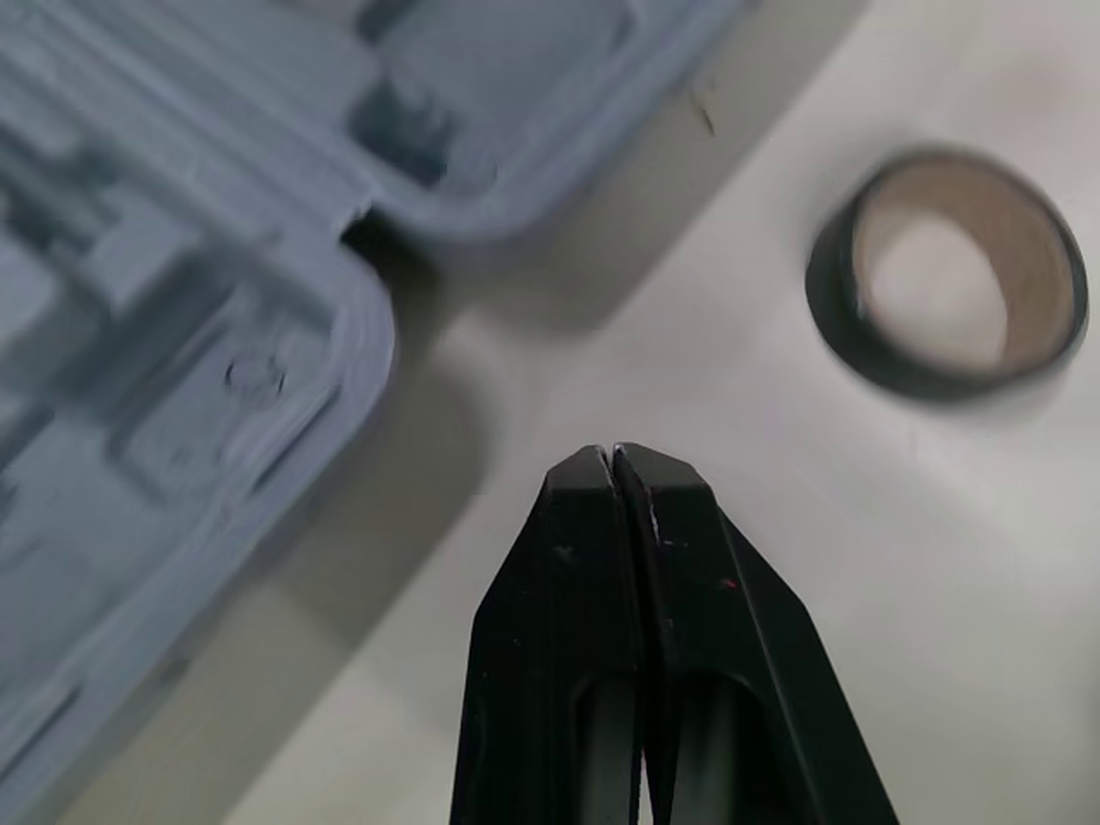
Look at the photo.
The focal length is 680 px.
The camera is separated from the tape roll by 0.111 m.
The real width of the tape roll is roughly 0.042 m.
